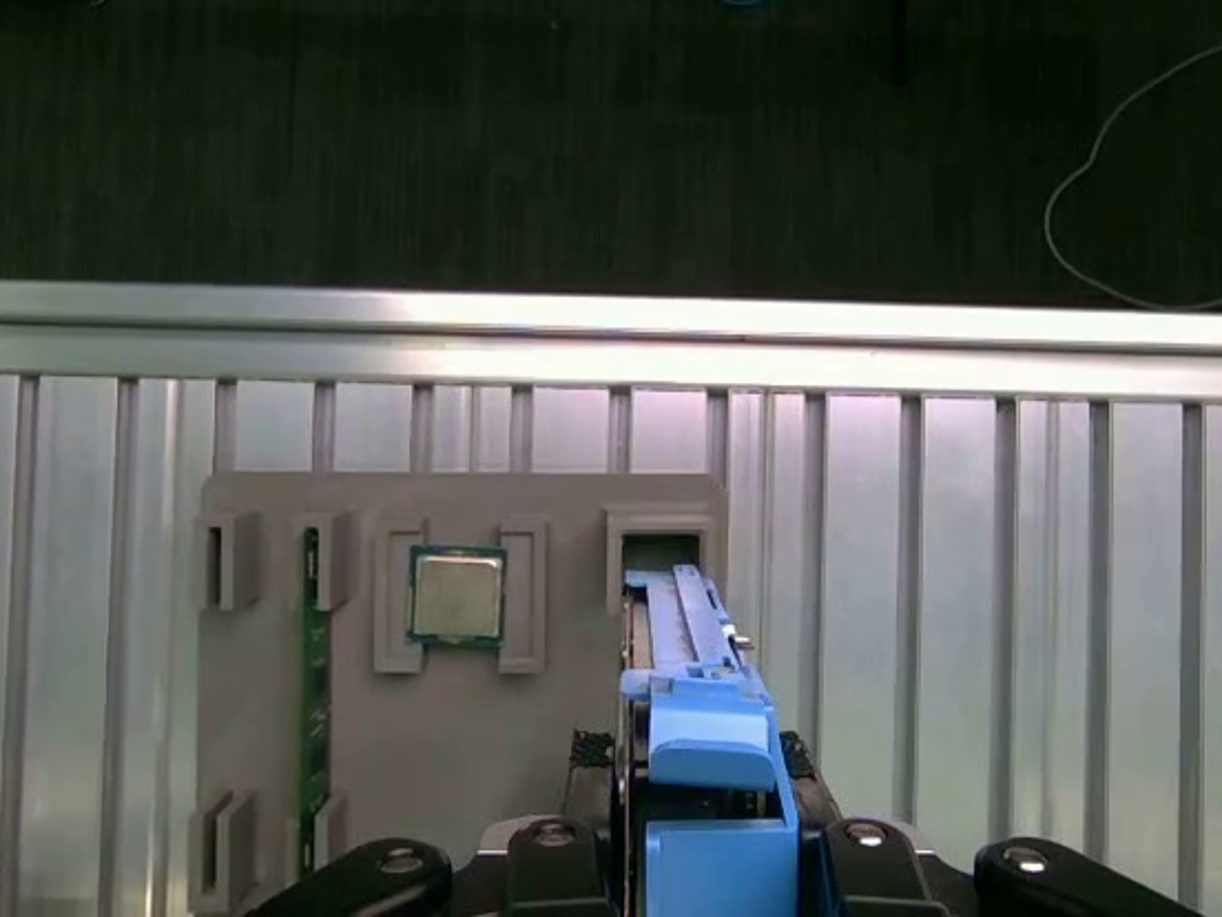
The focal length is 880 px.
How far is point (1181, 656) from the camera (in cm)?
35.9
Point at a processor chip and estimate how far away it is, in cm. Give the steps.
Position in the image: (454, 605)
Endpoints: (454, 644), (459, 549)
Size in pixels = sqrt((459 - 454)**2 + (644 - 549)**2) = 95 px
Real size ~ 3.6 cm
Depth = focal length * real size / size in pixels = 880 * 3.6 / 95 = 33.3 cm
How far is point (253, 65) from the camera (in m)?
1.168
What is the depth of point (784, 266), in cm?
118.1
